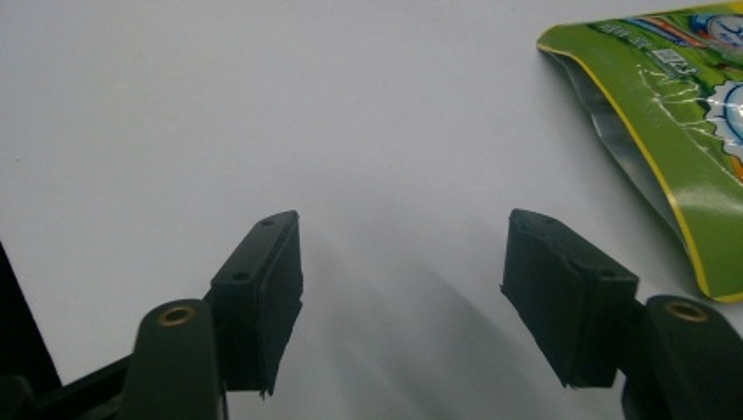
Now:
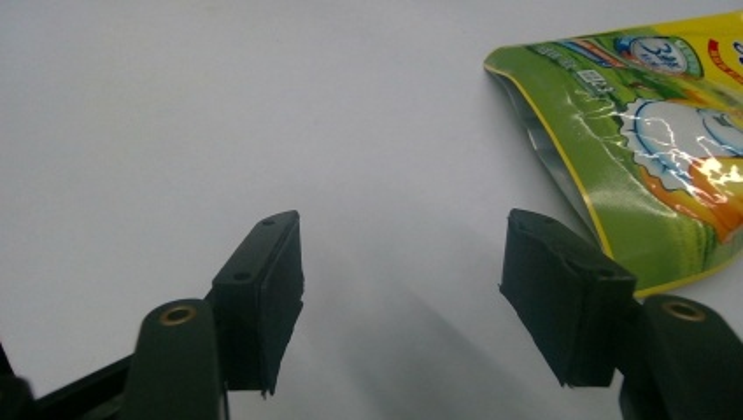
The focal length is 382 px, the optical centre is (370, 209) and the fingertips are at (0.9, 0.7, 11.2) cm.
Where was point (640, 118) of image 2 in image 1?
[731, 102]
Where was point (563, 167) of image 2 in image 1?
[638, 155]
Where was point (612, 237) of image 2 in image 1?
[699, 237]
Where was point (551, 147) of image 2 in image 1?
[621, 134]
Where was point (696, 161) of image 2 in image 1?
out of view
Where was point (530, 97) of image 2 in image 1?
[597, 78]
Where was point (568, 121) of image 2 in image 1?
[644, 105]
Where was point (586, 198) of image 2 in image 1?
[667, 191]
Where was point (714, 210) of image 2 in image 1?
out of view
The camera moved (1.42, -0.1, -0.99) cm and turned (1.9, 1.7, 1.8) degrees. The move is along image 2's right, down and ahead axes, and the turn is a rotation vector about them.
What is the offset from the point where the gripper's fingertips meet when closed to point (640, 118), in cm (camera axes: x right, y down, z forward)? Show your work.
Same point in image 1: (731, 102)
Lens distortion: small
Corrected for the turn = (731, 102) rotated by (-1.9, -1.7, -1.8) degrees = (704, 108)
Shift in x = 704 - 640 = 64 px
Pixels from centre = 704 - 370 = 334 px
Depth = (focal length · move right - pixels from centre · move ahead) / shift = (382 · 1.42 - 334 · (-0.99)) / 64 = (542.44 - (-330.66)) / 64 = 873.1 / 64 = 13.6 cm
Right of the camera = (x - centre x) · depth / focal length = (640 - 370) · 13.6 / 382 = 9.6 cm
Down from the camera = (y - centre y) · depth / focal length = (118 - 209) · 13.6 / 382 = -3.2 cm
From the fingertips = (right, down, depth) - fingertips = (9.6, -3.2, 13.6) - (0.9, 0.7, 11.2) = (8.7, -3.9, 2.4) cm
Between the fingers? no
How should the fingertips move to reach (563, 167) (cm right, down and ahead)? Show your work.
Same point in image 1: (638, 155)
Lens distortion: small
Corrected for the turn = (638, 155) rotated by (-1.9, -1.7, -1.8) degrees = (619, 161)
Shift in x = 619 - 563 = 56 px
Pixels from centre = 619 - 370 = 249 px
Depth = (focal length · move right - pixels from centre · move ahead) / shift = (382 · 1.42 - 249 · (-0.99)) / 56 = (542.44 - (-246.51)) / 56 = 788.95 / 56 = 14.1 cm
Right of the camera = (x - centre x) · depth / focal length = (563 - 370) · 14.1 / 382 = 7.1 cm
Down from the camera = (y - centre y) · depth / focal length = (167 - 209) · 14.1 / 382 = -1.6 cm
From the fingertips = (right, down, depth) - fingertips = (7.1, -1.6, 14.1) - (0.9, 0.7, 11.2) = (6.2, -2.3, 2.9) cm
Between the fingers? no
